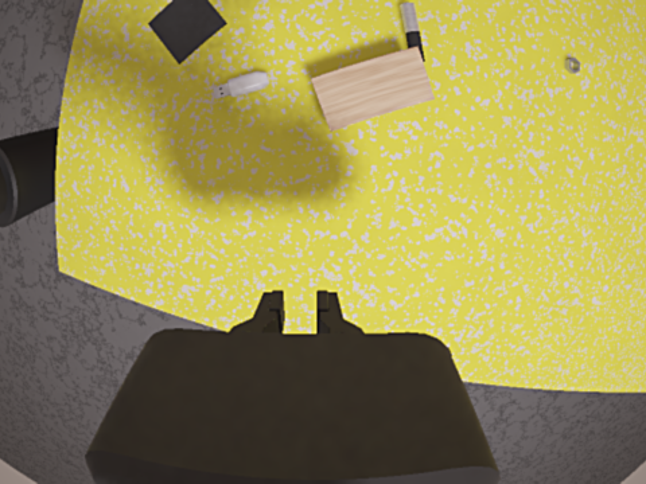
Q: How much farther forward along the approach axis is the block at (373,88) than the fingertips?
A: 0.06 m from the fingertips.
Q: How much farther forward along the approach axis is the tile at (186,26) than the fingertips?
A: 0.10 m from the fingertips.
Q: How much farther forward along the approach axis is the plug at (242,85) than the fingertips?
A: 0.09 m from the fingertips.
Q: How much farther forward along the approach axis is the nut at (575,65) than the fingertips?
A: 0.10 m from the fingertips.
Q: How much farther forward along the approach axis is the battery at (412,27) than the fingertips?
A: 0.09 m from the fingertips.
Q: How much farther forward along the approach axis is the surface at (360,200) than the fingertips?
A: 0.10 m from the fingertips.
